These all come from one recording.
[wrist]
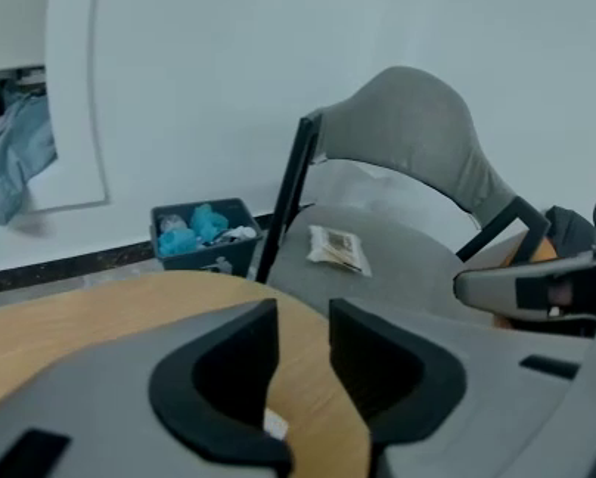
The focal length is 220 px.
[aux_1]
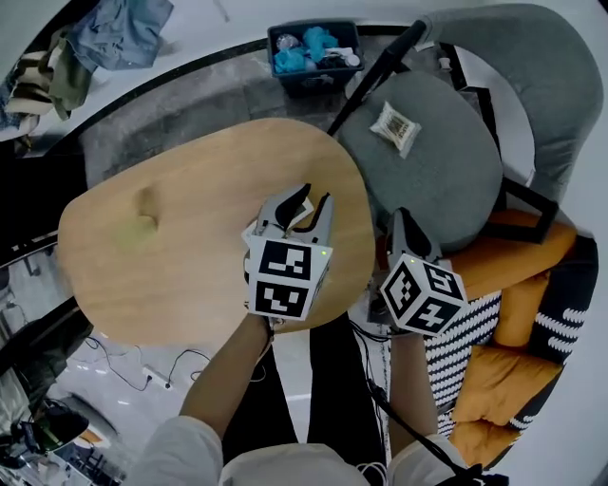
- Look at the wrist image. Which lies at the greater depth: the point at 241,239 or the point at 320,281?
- The point at 241,239
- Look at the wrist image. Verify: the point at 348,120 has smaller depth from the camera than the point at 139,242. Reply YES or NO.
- YES
